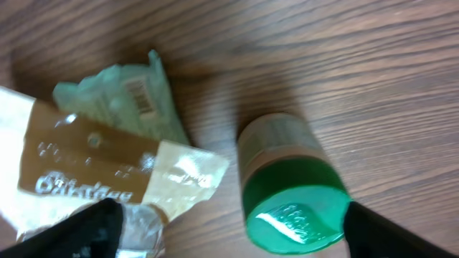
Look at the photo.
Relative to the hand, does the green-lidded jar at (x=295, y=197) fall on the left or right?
right
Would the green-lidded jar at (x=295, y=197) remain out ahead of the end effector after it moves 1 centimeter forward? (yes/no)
yes
